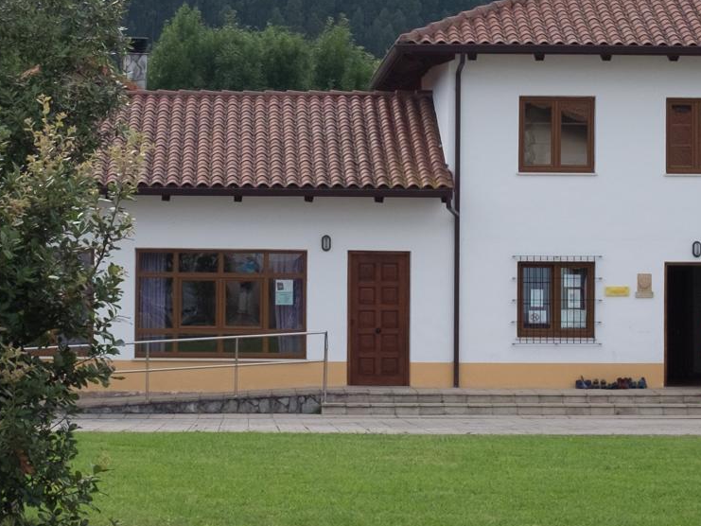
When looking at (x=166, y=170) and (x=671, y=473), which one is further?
(x=166, y=170)

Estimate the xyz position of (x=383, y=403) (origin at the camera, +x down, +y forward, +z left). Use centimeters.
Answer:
(226, 2699, -52)

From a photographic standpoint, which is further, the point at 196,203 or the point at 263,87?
the point at 263,87

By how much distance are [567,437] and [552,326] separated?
7132 millimetres

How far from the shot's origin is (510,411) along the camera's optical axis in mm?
27092

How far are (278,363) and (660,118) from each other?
7.73 metres

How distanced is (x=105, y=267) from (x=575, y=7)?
24225mm

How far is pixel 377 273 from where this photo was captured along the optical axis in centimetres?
2865

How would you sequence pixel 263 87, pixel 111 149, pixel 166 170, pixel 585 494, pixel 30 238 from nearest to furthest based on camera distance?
pixel 30 238
pixel 111 149
pixel 585 494
pixel 166 170
pixel 263 87

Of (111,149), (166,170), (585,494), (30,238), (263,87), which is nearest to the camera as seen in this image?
(30,238)

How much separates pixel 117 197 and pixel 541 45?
2238 cm

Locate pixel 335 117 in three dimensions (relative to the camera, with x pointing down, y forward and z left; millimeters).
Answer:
(-2653, 30573, 286)

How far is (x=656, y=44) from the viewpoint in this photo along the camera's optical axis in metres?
28.4

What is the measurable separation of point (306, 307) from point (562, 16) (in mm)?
6715

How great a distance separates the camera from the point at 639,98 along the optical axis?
29123mm

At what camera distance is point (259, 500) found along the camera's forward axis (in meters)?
14.8

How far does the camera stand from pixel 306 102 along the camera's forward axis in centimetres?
3122

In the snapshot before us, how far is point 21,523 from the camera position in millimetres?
6384

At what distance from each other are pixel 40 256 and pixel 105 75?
34.5 ft

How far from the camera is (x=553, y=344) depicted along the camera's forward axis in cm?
2869

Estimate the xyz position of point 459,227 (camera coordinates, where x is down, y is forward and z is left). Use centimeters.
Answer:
(-60, 2858, -182)

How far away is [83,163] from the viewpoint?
6.50 meters

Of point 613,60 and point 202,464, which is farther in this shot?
point 613,60
